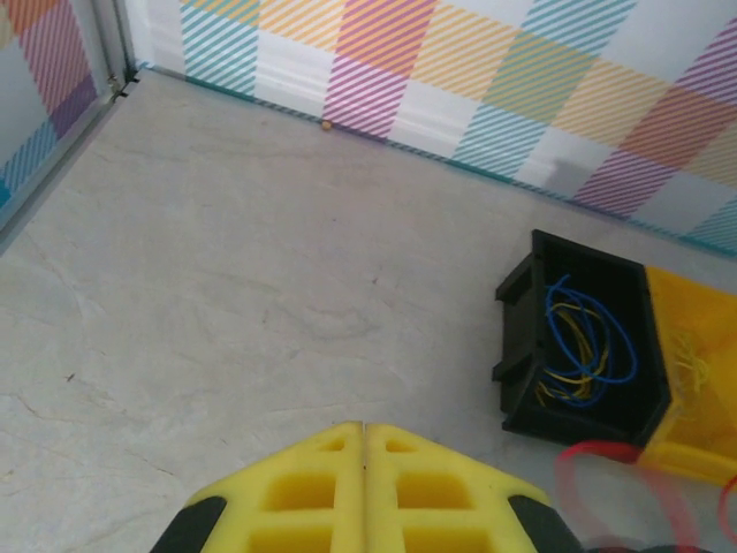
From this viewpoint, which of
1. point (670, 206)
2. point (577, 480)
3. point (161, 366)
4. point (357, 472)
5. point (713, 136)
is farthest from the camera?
point (670, 206)

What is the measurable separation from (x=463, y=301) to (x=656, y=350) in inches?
6.81

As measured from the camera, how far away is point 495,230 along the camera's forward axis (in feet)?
1.73

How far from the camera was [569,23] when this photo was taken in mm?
439

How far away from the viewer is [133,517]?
30.1cm

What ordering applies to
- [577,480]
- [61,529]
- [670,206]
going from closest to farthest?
1. [61,529]
2. [577,480]
3. [670,206]

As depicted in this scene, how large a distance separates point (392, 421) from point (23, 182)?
0.43m

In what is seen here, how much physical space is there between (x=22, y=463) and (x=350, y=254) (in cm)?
30.8

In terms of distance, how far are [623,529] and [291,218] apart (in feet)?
1.35

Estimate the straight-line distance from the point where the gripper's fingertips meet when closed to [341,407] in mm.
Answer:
292

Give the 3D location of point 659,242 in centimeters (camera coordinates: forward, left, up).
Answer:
(58.6, -38.9, 4.6)

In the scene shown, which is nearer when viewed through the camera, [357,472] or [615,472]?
[357,472]

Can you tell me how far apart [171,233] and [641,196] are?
576 mm

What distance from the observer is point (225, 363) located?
371mm

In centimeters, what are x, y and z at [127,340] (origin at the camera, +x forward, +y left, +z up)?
(36.1, 18.9, -5.0)

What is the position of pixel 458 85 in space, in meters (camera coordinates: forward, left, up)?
(0.510, -0.110, 0.218)

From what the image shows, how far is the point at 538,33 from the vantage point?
452 millimetres

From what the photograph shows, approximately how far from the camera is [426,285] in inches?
18.19

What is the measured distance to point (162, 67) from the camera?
551 mm

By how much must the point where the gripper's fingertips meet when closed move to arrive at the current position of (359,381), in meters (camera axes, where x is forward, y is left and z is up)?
(0.298, 0.003, -0.054)

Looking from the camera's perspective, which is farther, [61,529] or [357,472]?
[61,529]

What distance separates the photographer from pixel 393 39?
480 millimetres

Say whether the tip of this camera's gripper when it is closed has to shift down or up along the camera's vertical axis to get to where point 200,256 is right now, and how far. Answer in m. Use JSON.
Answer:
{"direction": "up", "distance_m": 0.055}

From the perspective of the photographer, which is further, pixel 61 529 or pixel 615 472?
pixel 615 472

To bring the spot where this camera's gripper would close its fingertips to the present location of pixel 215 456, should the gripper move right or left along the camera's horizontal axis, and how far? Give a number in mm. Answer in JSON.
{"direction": "left", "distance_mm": 109}

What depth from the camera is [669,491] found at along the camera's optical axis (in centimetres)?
40.5

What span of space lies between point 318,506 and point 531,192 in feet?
1.91
